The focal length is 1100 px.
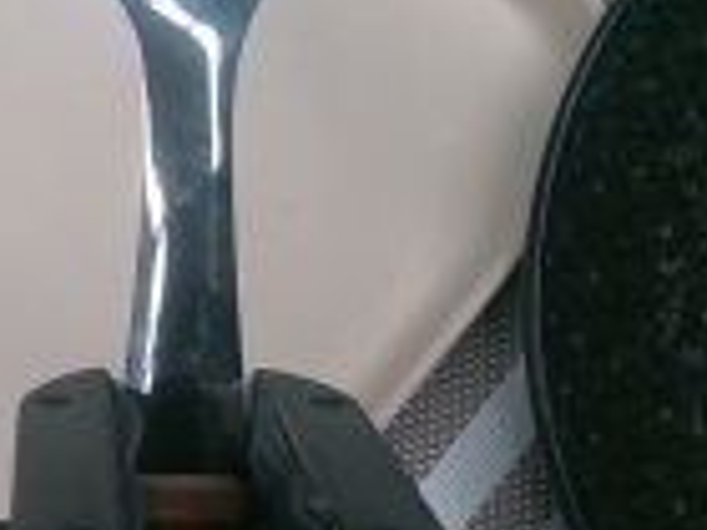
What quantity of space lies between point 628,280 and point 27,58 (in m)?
0.124

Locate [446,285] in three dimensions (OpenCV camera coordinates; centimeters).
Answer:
(1.7, 0.4, 22.2)

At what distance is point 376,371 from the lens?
8.57 inches

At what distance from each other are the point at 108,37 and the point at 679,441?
0.133 metres

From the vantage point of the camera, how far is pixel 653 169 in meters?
0.215

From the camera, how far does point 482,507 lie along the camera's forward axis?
0.216 metres

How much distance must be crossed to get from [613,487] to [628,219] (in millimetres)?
47

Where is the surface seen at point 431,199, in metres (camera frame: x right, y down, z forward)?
(0.014, -0.012, 0.227)

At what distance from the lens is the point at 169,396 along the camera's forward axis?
94mm

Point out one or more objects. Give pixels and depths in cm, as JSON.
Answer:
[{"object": "striped mat", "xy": [492, 355], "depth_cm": 22.3}, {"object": "fork", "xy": [189, 93], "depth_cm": 9.8}]

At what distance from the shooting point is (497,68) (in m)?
0.233

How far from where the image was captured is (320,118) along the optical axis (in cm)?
22.8

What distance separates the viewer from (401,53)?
23.2 cm

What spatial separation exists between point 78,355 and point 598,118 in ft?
0.340

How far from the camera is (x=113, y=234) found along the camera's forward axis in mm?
219
